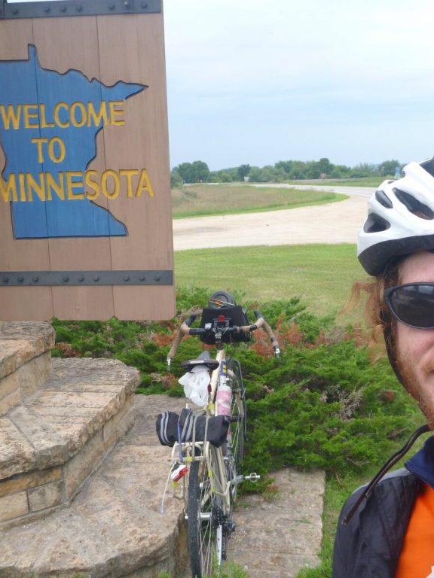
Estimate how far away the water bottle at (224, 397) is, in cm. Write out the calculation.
Edge pixels: (224, 380), (224, 415)
Real size ≈ 19.4 cm
Size in the image = 415 - 380 = 35 px
Focal length ≈ 630 px
Depth = focal length × real size / size in the image = 630 × 19.4 / 35 = 349.2 cm
